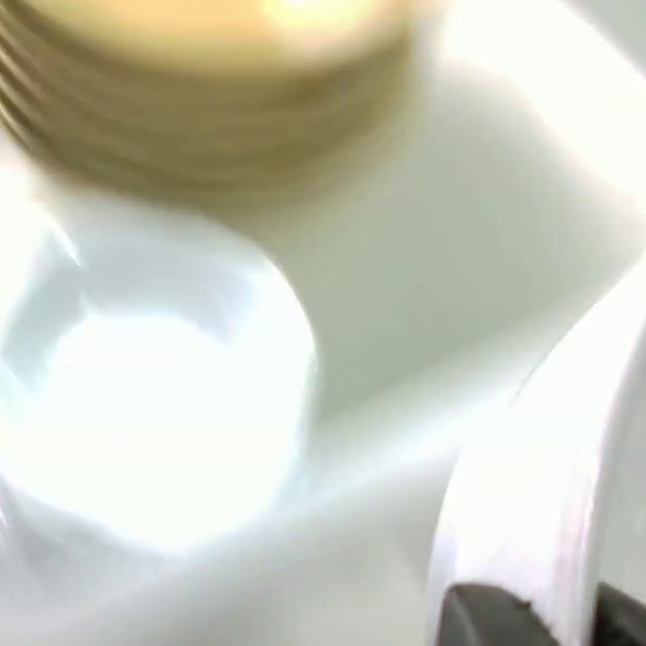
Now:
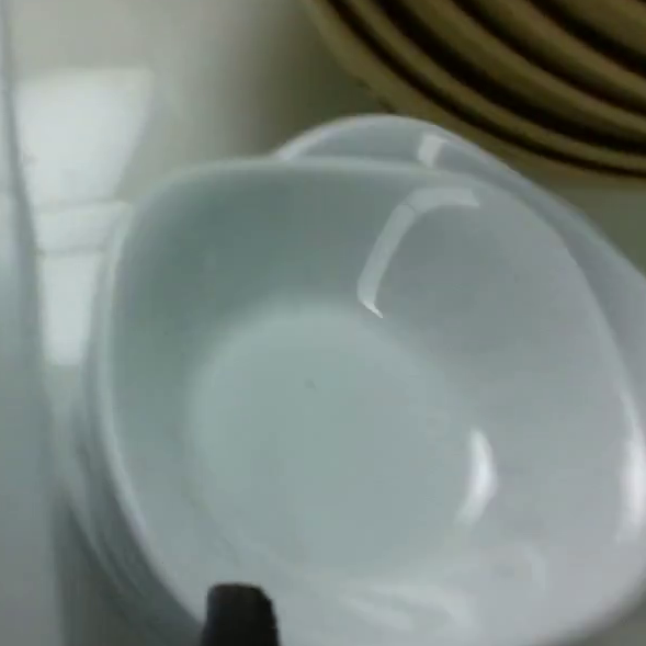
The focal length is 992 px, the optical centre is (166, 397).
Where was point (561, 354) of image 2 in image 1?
[240, 307]
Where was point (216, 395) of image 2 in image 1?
[47, 393]
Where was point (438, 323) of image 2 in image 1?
[171, 314]
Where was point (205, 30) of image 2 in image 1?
[42, 208]
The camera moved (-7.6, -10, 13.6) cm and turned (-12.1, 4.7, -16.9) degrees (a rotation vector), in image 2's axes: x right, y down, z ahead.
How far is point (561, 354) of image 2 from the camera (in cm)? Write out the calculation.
Same point in image 1: (240, 307)
Lens distortion: small
Corrected for the turn = (240, 307) rotated by (12.1, -4.7, 16.9) degrees = (216, 107)
Shift in x = 216 - 561 = -345 px
Pixels from centre = 216 - 166 = 50 px
Depth = (focal length · move right - pixels from centre · move ahead) / shift = (992 · (-7.6) - 50 · 13.6) / (-345) = (-7539.2 - 680) / (-345) = -8219.2 / (-345) = 23.8 cm
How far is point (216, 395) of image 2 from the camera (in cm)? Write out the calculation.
Same point in image 1: (47, 393)
Lens distortion: small
Corrected for the turn = (47, 393) rotated by (12.1, -4.7, 16.9) degrees = (-2, 133)
Shift in y = 133 - 395 = -262 px
Pixels from centre = 133 - 397 = -264 px
Depth = (focal length · move down - pixels from centre · move ahead) / shift = (992 · (-10) - (-264) · 13.6) / (-262) = (-9920 - (-3590.4)) / (-262) = -6329.6 / (-262) = 24.2 cm
